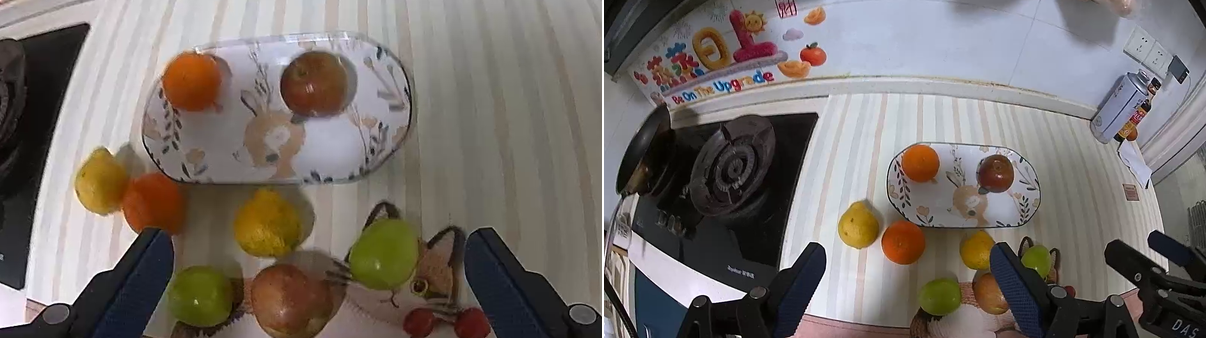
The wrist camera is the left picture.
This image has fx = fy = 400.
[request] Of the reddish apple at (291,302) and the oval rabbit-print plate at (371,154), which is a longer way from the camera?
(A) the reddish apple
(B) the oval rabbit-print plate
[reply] (B) the oval rabbit-print plate
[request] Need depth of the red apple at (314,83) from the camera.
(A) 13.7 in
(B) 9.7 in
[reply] (A) 13.7 in
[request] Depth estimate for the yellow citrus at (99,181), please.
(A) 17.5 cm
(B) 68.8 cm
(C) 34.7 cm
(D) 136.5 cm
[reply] (C) 34.7 cm
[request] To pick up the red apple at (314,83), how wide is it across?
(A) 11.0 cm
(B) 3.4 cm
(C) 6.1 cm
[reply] (C) 6.1 cm
